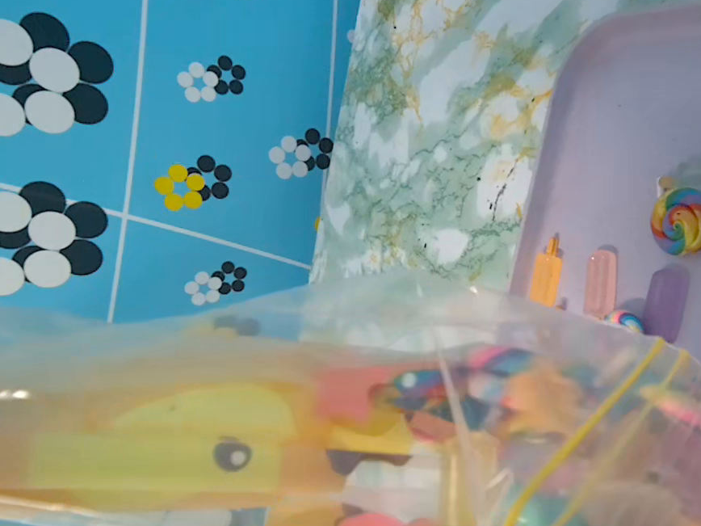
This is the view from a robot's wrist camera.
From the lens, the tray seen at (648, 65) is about 22 cm away.
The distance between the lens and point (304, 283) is 72 cm.
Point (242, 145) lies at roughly 66 cm from the camera.
